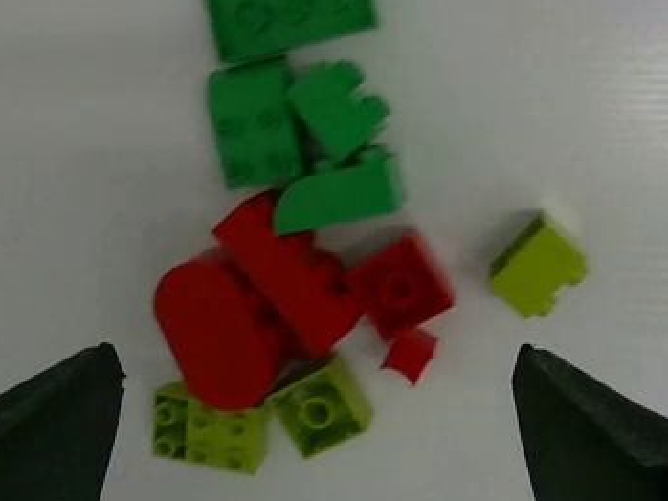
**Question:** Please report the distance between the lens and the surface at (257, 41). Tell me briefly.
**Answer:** The camera sees the surface at (257, 41) at a depth of 29.0cm.

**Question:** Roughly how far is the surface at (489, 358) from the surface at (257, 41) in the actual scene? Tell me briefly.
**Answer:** From the surface at (489, 358) to the surface at (257, 41) it is 15.6cm.

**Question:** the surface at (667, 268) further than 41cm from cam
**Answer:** No.

